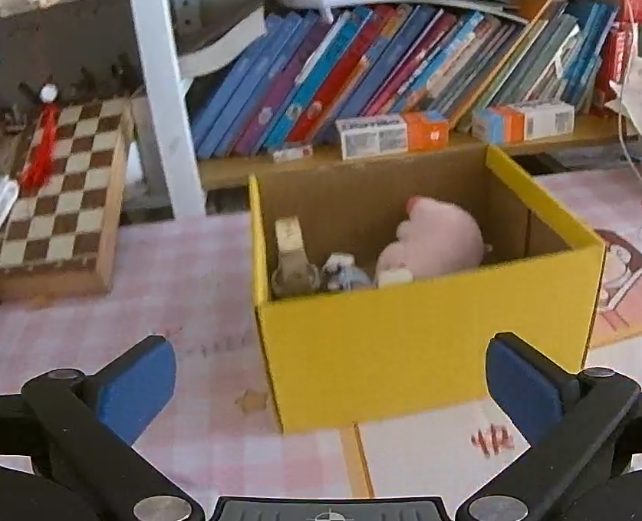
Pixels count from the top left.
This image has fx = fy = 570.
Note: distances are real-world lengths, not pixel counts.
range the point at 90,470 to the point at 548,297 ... 348 millimetres
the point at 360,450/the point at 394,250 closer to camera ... The point at 360,450
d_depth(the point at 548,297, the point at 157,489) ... 299 millimetres
